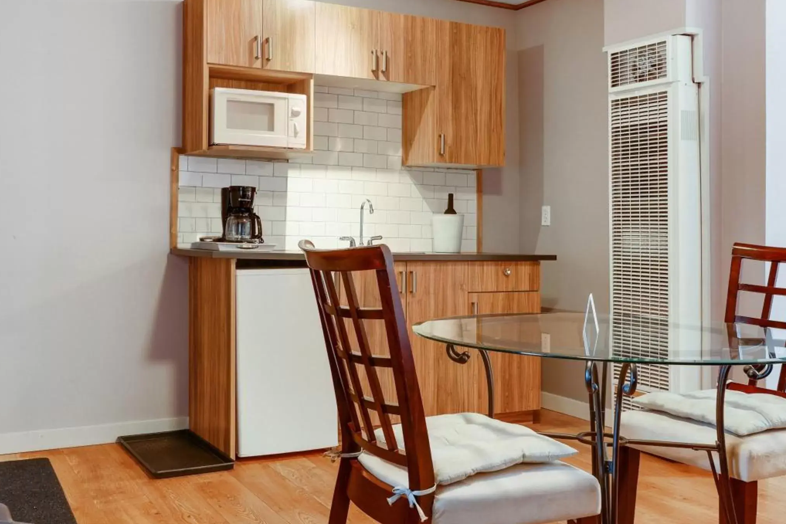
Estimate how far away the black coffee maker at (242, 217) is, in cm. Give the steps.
Opposite edges: (242, 185), (242, 242)
Actual size ≈ 27.8 cm
Apparent size = 242 − 185 = 57 px
Focal length ≈ 840 px
Depth = focal length × actual size / apparent size = 840 × 27.8 / 57 = 409.7 cm
